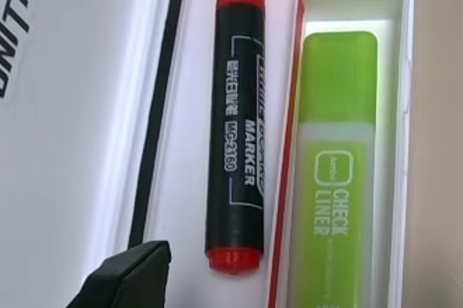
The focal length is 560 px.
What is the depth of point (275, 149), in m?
0.186
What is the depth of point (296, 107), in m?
0.186
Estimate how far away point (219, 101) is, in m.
0.181
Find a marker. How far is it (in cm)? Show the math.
Position in the image: (235, 213)
Opposite edges: (212, 105), (264, 106)
Apparent size = √((264 - 212)² + (106 - 105)²) = 52 px
Actual size ≈ 1.7 cm
Distance = focal length × actual size / apparent size = 560 × 1.7 / 52 = 18.3 cm
